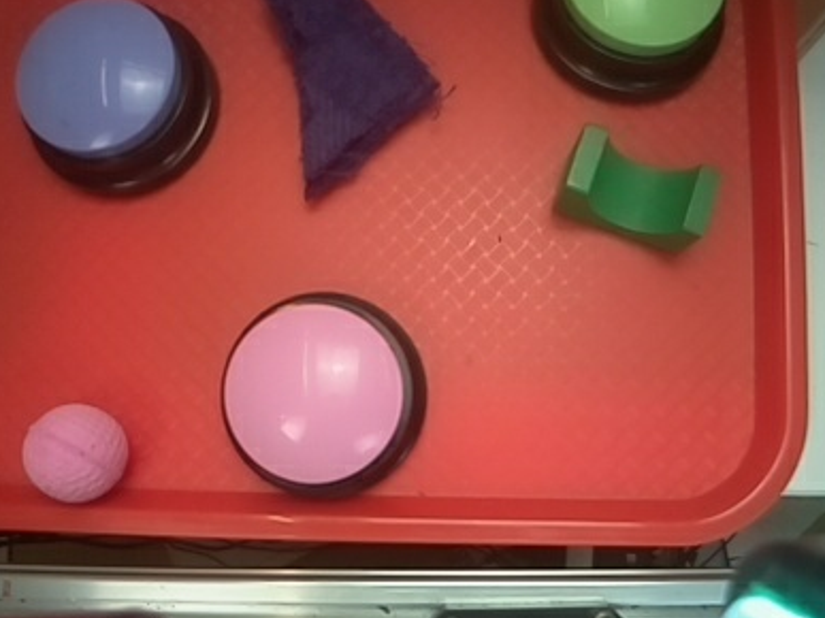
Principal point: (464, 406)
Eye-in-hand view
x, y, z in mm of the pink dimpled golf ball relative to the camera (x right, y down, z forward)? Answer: (-153, 18, 273)
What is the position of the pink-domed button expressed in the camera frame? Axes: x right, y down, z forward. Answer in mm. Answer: (-55, -4, 274)
